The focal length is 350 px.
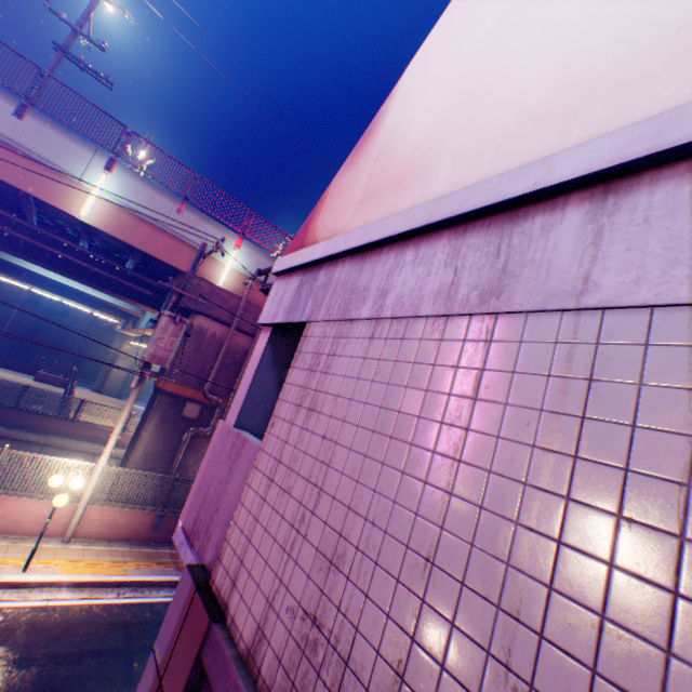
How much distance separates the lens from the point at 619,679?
0.91 m

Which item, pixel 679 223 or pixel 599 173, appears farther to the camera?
pixel 599 173

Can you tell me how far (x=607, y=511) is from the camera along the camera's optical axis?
3.47 ft

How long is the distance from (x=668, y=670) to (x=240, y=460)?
2779 mm

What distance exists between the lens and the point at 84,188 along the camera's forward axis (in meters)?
11.9

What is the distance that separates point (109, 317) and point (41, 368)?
7240 mm

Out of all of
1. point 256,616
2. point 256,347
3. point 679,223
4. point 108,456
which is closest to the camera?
point 679,223

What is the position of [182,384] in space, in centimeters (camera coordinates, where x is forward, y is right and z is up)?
(1328, -629, -147)

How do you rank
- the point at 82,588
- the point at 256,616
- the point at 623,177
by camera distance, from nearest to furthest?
the point at 623,177 < the point at 256,616 < the point at 82,588

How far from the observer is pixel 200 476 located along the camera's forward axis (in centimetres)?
355

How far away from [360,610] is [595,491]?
112cm

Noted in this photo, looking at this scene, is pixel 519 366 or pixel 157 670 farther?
pixel 157 670

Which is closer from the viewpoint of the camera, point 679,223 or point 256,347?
point 679,223

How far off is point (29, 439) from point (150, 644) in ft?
49.7

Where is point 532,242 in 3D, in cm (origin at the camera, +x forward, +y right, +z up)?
(160, 86, 48)

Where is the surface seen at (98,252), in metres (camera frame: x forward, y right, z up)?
(14.99, -10.71, 4.05)

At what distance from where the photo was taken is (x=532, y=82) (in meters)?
2.04

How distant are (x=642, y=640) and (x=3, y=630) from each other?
10.8 m

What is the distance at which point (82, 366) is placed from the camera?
4753 cm

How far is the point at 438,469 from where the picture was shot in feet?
5.02

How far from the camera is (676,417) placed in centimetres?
102

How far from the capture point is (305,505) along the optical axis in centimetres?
210

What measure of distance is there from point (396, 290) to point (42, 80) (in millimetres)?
15823
